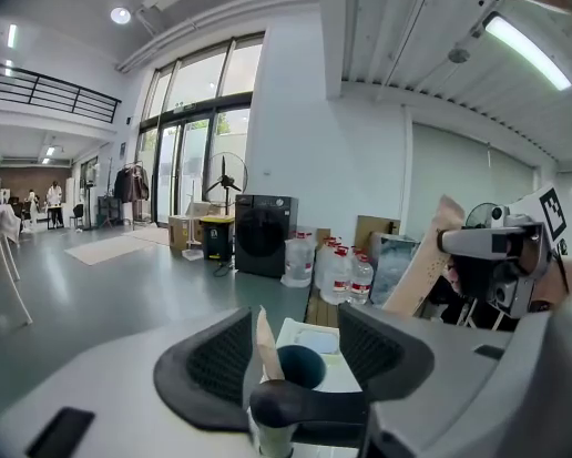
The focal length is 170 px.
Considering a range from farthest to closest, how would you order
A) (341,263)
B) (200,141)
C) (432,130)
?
(200,141)
(432,130)
(341,263)

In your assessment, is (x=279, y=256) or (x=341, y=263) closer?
(x=341, y=263)

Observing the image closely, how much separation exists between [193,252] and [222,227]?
1.858 feet

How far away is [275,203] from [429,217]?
2.188 meters

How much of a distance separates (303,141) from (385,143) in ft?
3.640

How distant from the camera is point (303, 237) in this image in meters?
1.520

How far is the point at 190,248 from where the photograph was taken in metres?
2.070

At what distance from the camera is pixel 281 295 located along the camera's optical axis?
1.391 metres

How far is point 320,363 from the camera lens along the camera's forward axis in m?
0.182

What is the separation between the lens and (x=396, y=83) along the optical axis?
1.528 metres

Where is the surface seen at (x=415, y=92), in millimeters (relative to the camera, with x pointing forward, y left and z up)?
(1534, -1771, 1885)

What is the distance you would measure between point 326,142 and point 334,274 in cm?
168.4

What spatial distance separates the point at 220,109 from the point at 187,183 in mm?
1531

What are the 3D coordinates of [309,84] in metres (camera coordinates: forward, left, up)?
(1.932, -0.330, 2.075)

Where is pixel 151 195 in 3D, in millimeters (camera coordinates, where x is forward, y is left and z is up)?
(3140, 3021, 731)

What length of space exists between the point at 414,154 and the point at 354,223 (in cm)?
134.7

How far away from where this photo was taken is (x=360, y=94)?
5.820ft

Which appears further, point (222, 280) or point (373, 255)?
point (373, 255)

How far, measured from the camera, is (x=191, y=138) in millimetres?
2800

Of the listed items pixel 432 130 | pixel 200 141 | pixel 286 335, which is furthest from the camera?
pixel 200 141

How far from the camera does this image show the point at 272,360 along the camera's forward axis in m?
0.143

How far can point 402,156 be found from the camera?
1.841 metres
